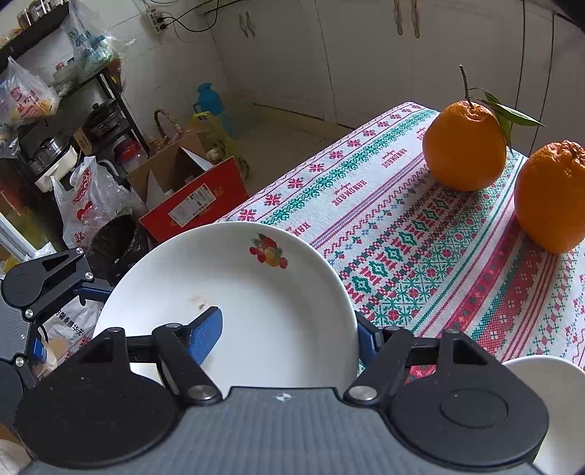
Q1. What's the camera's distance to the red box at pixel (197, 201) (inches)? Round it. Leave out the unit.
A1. 28

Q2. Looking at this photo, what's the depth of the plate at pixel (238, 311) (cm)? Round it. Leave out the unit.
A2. 17

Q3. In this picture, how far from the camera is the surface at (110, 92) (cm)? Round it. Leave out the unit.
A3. 107

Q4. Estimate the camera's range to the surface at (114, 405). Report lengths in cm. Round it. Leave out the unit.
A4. 5

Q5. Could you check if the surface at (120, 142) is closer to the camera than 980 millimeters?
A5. no

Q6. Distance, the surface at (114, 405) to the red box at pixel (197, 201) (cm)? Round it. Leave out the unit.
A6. 72

